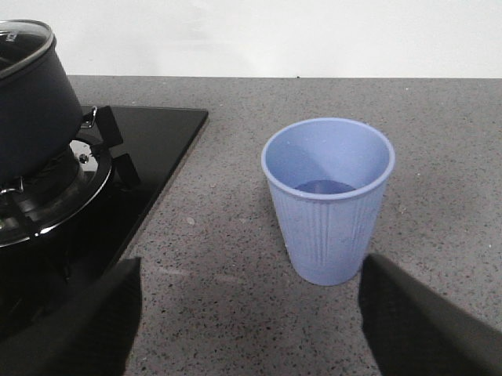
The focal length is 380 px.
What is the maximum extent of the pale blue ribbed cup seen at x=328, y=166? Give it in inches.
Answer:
4.6 inches
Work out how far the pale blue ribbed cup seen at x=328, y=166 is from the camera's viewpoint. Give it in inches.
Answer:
11.5 inches
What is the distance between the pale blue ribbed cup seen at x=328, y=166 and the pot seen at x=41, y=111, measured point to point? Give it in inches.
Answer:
9.6 inches
